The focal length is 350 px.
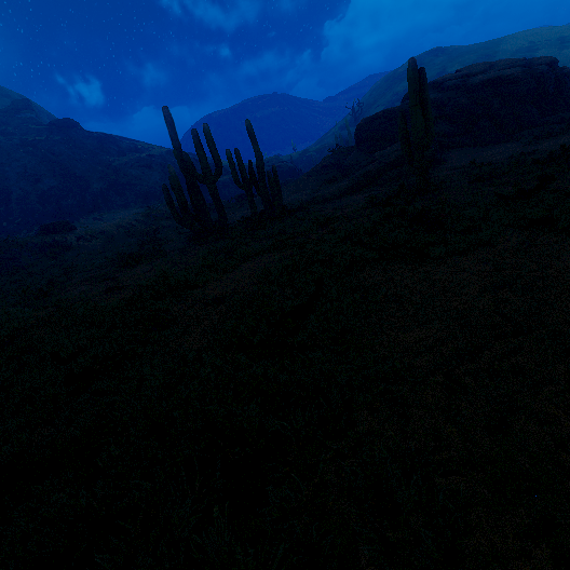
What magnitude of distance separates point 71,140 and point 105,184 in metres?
13.5

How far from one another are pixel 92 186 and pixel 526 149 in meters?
42.3

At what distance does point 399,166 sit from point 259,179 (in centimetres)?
707

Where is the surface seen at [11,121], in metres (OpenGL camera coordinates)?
(-42.38, 25.34, -50.76)

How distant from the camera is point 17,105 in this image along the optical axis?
53429mm

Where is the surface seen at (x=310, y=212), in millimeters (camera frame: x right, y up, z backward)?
(932, 2718, -12863)

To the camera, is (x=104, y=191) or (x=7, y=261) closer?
(x=7, y=261)

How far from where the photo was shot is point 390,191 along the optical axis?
1208 cm

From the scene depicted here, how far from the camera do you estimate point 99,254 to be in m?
20.4

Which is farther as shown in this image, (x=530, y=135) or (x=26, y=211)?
(x=26, y=211)

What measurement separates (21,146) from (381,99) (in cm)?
6808

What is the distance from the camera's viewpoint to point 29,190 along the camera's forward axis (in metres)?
37.0

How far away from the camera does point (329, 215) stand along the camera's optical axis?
402 inches

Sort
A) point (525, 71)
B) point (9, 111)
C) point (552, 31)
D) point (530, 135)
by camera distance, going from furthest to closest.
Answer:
point (552, 31), point (9, 111), point (525, 71), point (530, 135)

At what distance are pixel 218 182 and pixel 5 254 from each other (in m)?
28.8

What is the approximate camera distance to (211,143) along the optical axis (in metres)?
14.1

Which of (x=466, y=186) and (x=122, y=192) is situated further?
(x=122, y=192)

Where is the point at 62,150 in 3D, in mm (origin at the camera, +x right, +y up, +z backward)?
(-29311, 17680, -43534)

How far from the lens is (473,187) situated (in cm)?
936

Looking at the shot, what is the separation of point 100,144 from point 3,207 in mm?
18993

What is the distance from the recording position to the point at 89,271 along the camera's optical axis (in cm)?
1495

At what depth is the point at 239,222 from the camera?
52.4 feet

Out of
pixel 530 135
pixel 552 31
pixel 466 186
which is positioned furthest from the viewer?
pixel 552 31
